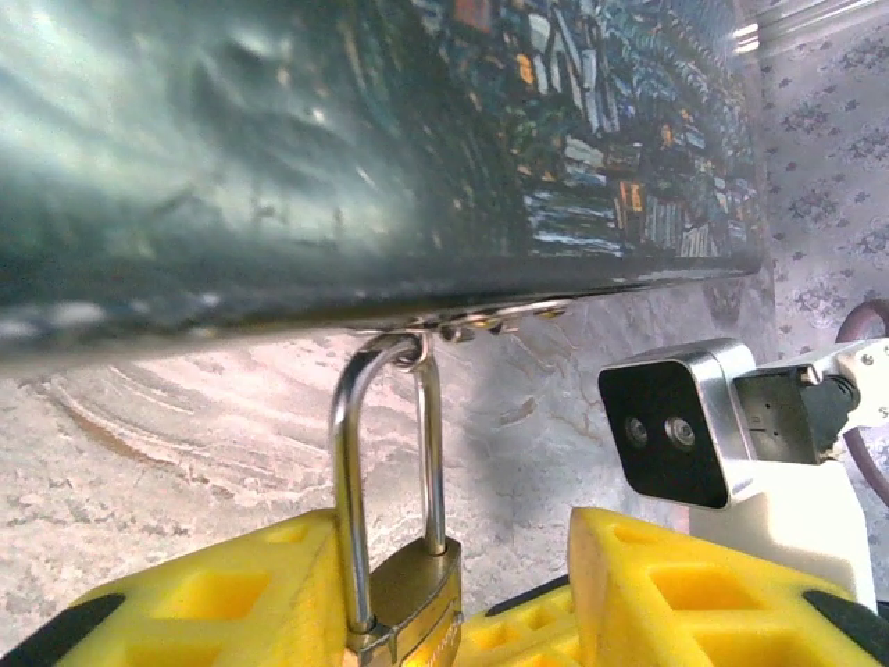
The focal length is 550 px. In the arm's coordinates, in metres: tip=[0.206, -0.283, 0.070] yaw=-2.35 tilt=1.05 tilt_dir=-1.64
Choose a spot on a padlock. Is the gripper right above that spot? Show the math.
Padlock: pixel (410, 600)
Going straight down, the gripper lands at: (261, 502)
Gap right in the image ~ -0.003 m
Gap up in the image ~ -0.011 m
Image right, in the arm's axes = (cos(yaw), sin(yaw)) = (cos(-2.35), sin(-2.35)) = (-0.703, -0.711)
Image up, in the arm's axes = (-sin(yaw), cos(yaw)) = (0.711, -0.703)
Move = gap right * image right + gap up * image up = -0.003 * (-0.703, -0.711) + (-0.011) * (0.711, -0.703) = (-0.006, 0.010) m
New position = tip + move = (0.206, -0.283) + (-0.006, 0.010) = (0.200, -0.273) m
Length of the move = sqrt((-0.006)**2 + 0.010**2) = 0.012 m
Lined up (within 0.02 m)? 0.012 < 0.02, so yes
